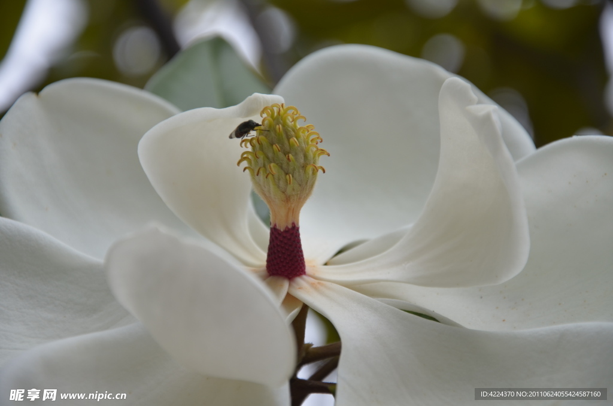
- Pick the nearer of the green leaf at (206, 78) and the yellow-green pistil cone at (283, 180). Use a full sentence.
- Measured from the camera, the closer of the green leaf at (206, 78) and the yellow-green pistil cone at (283, 180) is the yellow-green pistil cone.
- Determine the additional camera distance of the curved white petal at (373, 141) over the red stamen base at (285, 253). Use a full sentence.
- The difference in camera distance, the curved white petal at (373, 141) minus the red stamen base at (285, 253), is 50 millimeters.
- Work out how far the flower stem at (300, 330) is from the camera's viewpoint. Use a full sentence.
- Along the camera's viewing axis, the flower stem at (300, 330) is 215 millimeters out.
